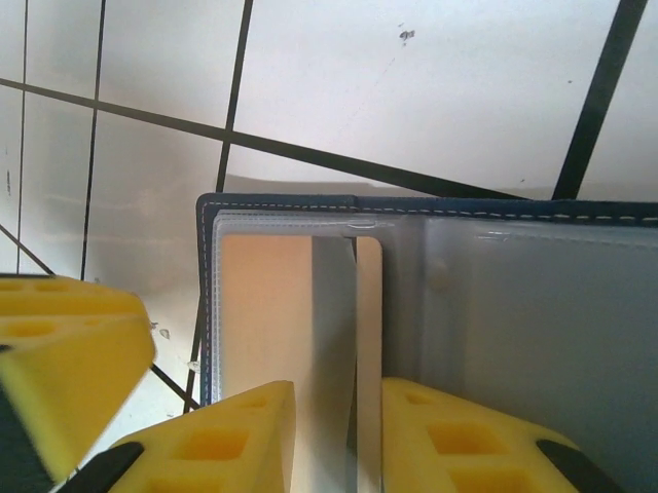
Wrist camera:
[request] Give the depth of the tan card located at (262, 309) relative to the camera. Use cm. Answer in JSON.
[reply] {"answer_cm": 11.0}
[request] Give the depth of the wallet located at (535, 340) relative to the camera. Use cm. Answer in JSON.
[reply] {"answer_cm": 7.6}
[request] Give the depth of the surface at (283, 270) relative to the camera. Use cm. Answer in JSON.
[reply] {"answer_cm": 10.4}
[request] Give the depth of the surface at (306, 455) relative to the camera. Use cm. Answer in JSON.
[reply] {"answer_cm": 10.2}
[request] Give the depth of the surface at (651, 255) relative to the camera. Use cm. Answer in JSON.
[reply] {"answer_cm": 6.5}
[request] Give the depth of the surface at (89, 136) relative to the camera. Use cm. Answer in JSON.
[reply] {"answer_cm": 19.5}
